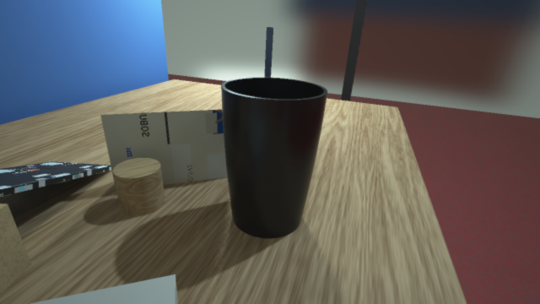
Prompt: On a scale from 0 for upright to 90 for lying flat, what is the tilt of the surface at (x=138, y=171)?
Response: 90 degrees.

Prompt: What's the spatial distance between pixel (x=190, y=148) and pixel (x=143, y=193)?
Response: 74 millimeters.

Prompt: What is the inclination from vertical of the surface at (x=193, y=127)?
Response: 0 degrees.

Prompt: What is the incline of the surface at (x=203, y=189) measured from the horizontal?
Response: 0 degrees.

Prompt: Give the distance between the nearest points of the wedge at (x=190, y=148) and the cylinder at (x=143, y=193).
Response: 11 millimeters.

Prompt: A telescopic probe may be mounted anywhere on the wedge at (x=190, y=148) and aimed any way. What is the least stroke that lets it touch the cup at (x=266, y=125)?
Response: 44 millimeters.

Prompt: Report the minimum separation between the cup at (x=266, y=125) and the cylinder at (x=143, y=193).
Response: 68 millimeters.

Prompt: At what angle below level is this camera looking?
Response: 25 degrees.

